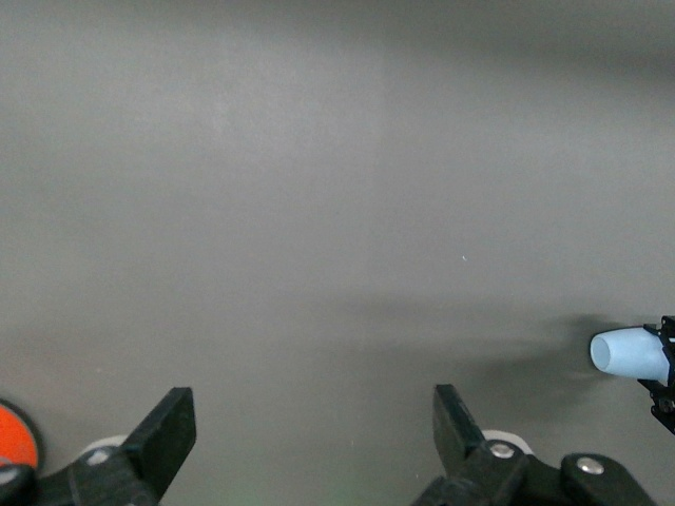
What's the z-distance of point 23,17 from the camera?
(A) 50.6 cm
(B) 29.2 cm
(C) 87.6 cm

(A)

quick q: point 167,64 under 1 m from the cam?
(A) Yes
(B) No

(A)

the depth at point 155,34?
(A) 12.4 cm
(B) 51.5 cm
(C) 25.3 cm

(B)

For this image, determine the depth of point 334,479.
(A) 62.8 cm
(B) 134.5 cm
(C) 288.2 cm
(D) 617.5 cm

(A)

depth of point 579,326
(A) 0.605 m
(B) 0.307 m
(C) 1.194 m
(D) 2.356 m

(A)

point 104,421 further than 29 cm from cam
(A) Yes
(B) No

(A)

